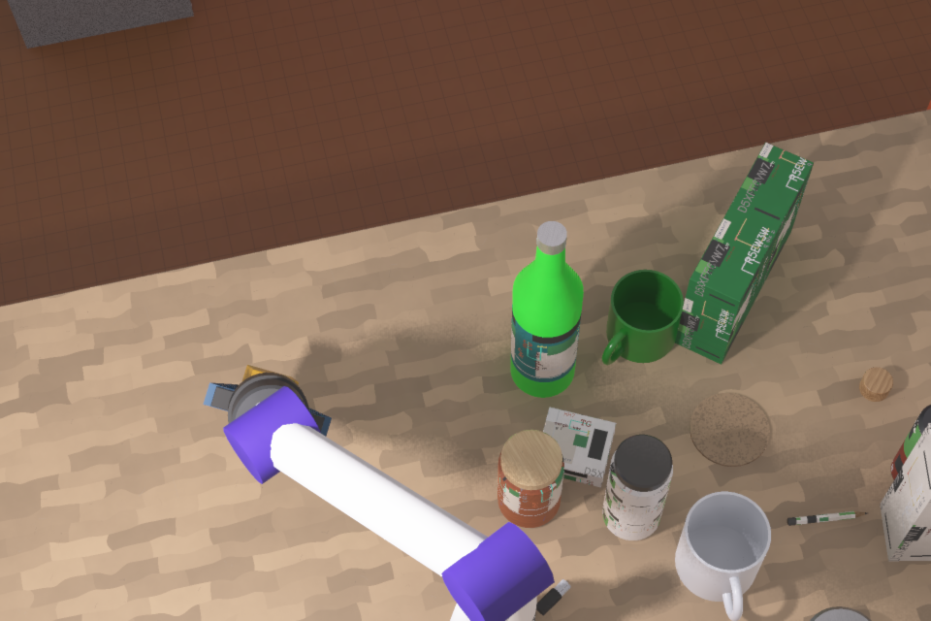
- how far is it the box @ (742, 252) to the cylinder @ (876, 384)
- The Euclidean distance from the box @ (742, 252) to the cylinder @ (876, 384) measures 23 cm.
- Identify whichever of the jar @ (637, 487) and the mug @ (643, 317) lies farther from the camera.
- Looking at the jar @ (637, 487) and the mug @ (643, 317), the one further back is the mug.
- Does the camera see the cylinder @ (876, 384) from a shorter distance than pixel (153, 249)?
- yes
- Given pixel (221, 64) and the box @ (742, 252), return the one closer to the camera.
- In this photo, of pixel (221, 64) and the box @ (742, 252), the one closer to the camera is the box @ (742, 252).
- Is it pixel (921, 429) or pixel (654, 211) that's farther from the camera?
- As for pixel (921, 429) and pixel (654, 211), the farther away is pixel (654, 211).
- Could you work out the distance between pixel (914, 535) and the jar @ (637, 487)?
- Going straight from pixel (914, 535) to the jar @ (637, 487) covers 31 cm.
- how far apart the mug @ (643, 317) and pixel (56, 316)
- Between the mug @ (643, 317) and pixel (56, 316), the distance is 71 cm.
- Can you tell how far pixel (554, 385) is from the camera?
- The estimated depth of pixel (554, 385) from the camera is 175 cm.
